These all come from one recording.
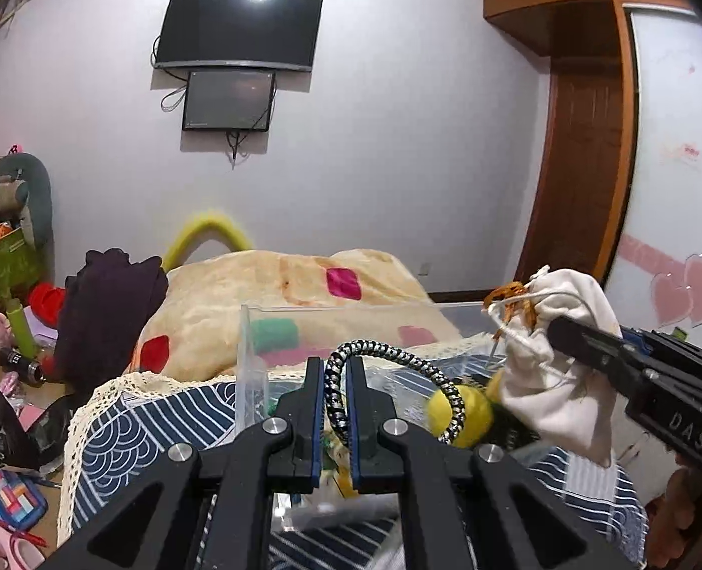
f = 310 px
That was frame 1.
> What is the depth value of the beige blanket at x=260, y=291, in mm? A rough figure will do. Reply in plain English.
About 668 millimetres from the camera.
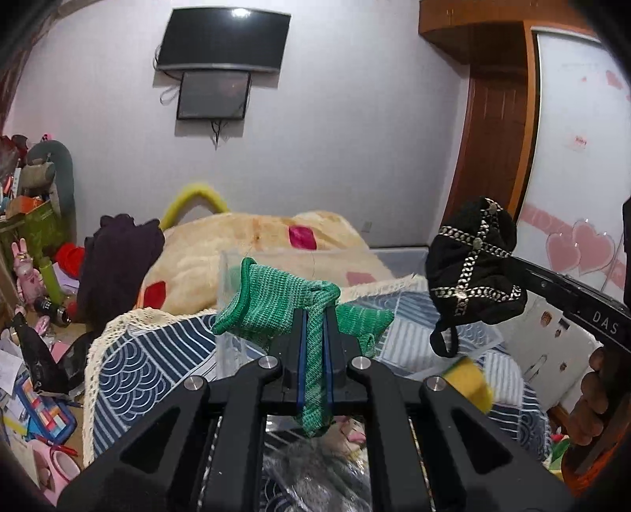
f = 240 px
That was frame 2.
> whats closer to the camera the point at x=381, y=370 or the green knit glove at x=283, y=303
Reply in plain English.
Going with the point at x=381, y=370.
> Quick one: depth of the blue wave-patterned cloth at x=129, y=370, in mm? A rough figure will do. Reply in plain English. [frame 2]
It's roughly 165 millimetres from the lens.
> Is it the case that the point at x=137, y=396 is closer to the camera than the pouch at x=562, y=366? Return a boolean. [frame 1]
False
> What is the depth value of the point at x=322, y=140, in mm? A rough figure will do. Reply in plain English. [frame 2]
Its depth is about 1468 millimetres.
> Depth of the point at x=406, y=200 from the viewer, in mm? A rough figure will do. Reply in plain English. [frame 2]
The camera is 1990 millimetres from the point at x=406, y=200.
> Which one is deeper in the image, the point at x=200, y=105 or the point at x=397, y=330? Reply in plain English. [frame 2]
The point at x=200, y=105.
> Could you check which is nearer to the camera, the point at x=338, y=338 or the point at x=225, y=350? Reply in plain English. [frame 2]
the point at x=338, y=338
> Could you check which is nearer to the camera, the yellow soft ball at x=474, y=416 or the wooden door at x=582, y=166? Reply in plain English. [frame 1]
The nearer one is the yellow soft ball.
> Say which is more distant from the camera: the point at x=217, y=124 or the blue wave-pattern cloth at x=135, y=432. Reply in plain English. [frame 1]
That would be the point at x=217, y=124.
